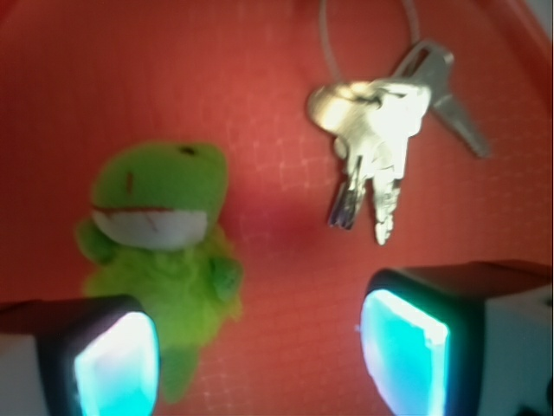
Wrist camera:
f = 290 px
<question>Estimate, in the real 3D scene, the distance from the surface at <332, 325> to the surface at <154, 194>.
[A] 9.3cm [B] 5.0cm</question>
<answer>A</answer>
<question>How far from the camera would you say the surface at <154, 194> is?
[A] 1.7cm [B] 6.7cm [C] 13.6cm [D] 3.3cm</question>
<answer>B</answer>
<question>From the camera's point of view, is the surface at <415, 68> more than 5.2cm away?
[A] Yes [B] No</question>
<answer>A</answer>
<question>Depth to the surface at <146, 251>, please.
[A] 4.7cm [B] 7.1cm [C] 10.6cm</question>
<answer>B</answer>
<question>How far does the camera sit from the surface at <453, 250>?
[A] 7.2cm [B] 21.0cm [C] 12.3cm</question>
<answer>C</answer>
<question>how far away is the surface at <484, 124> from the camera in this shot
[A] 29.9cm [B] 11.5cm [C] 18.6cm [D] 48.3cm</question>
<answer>B</answer>
